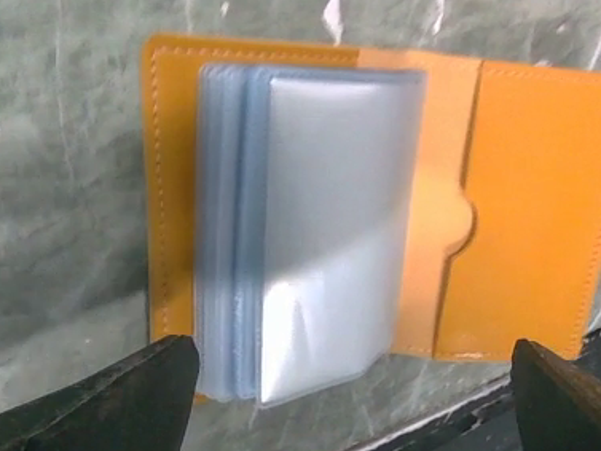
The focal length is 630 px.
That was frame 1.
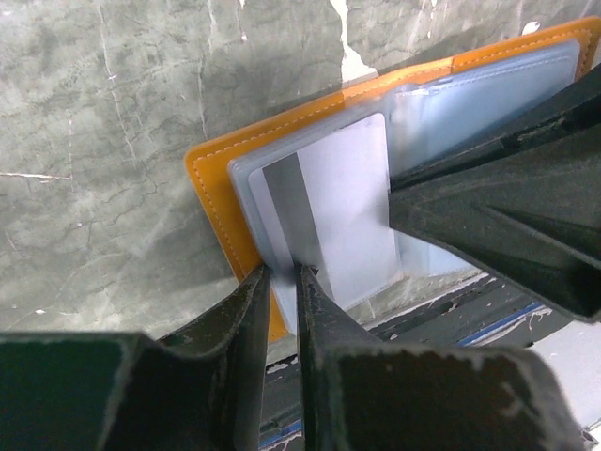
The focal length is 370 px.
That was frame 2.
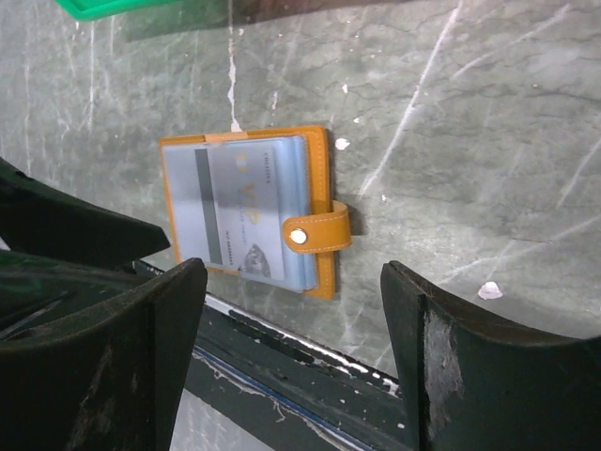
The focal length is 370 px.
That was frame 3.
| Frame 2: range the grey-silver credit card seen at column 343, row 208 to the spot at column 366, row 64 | 5.2 centimeters |
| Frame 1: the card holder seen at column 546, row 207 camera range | 20.0 centimeters |
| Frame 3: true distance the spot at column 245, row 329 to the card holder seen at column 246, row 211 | 10.4 centimeters |
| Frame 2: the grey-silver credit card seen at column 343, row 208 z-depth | 14.2 centimeters |
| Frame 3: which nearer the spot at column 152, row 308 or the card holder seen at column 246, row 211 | the spot at column 152, row 308 |
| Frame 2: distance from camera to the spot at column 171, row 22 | 9.9 centimeters |
